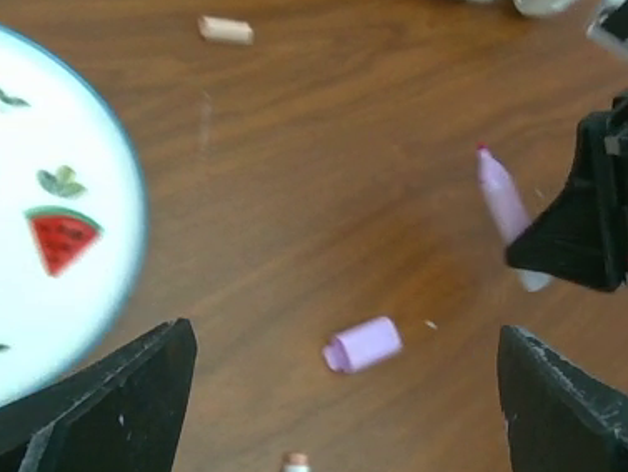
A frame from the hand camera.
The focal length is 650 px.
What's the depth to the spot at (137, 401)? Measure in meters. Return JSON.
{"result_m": 0.117}
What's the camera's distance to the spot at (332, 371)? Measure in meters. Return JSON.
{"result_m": 0.390}
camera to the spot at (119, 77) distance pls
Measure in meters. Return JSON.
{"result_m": 0.390}
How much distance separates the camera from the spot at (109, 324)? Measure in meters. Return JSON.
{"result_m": 0.346}
